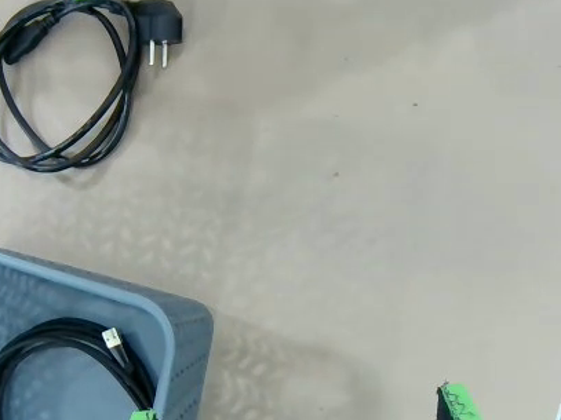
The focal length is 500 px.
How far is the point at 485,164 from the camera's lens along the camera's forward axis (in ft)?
1.13

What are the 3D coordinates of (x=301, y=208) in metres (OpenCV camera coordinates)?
(0.015, -0.001, 0.353)

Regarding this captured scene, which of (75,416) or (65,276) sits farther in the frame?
(75,416)

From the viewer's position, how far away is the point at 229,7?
0.38 m

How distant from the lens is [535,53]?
0.35 m

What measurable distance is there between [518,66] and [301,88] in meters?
0.17

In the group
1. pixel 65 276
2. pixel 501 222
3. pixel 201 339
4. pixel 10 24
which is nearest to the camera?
pixel 65 276

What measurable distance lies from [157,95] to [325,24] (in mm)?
141

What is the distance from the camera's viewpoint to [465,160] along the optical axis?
1.139 ft

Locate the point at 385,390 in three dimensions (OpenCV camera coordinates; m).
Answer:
(0.075, 0.128, 0.333)

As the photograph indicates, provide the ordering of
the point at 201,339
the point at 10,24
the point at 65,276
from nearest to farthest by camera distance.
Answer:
the point at 65,276 → the point at 201,339 → the point at 10,24

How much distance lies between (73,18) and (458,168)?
34.1 cm

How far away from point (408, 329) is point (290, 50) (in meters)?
0.23

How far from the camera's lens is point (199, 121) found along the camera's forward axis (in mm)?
367

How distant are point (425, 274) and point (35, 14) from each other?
38.1cm

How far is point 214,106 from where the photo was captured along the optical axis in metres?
0.37

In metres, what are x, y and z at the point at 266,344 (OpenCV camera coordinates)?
(-0.010, 0.095, 0.344)

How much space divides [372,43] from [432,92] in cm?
5.9

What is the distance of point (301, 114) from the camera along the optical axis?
36.1 centimetres

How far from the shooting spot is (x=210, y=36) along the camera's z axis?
0.38m

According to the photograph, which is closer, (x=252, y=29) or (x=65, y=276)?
(x=65, y=276)

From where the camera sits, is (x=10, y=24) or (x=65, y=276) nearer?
(x=65, y=276)

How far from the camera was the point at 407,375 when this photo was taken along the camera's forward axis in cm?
33.3
